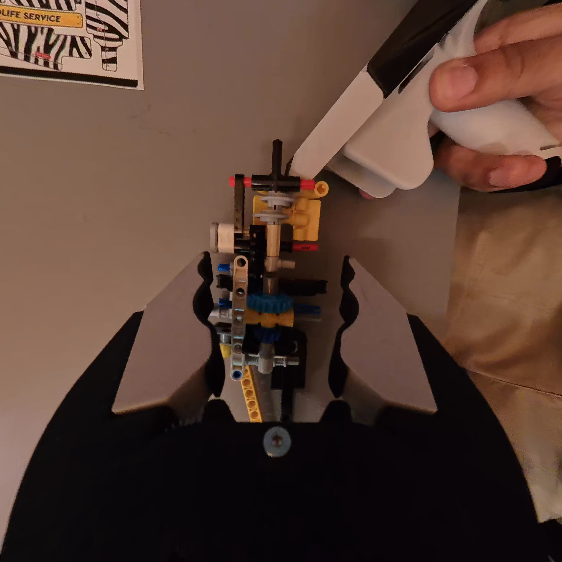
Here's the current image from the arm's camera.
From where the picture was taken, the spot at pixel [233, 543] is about 3.8 cm away.
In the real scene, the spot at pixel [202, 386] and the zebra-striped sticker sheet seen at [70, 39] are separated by 22.0 cm, point to point.
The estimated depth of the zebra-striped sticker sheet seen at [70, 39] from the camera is 14.4 cm.
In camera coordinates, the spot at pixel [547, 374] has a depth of 24.1 cm.
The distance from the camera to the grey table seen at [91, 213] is 15.3 cm.
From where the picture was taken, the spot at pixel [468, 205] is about 25.0 cm away.
